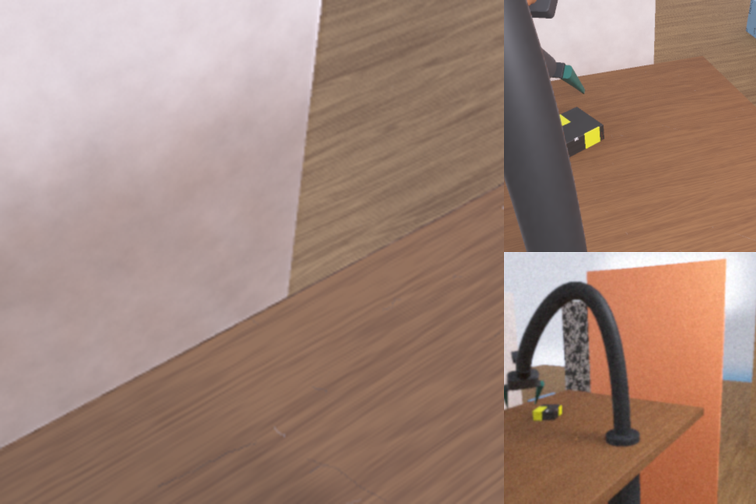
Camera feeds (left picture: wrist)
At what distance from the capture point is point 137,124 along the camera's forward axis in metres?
0.567

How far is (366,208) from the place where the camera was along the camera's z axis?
1.275 m

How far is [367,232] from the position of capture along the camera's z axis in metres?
1.237

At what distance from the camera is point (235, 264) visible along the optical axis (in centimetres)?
79.4

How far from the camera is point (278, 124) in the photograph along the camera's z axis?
26.24 inches

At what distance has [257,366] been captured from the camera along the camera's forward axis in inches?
8.17

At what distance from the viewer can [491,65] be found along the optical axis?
1568 millimetres
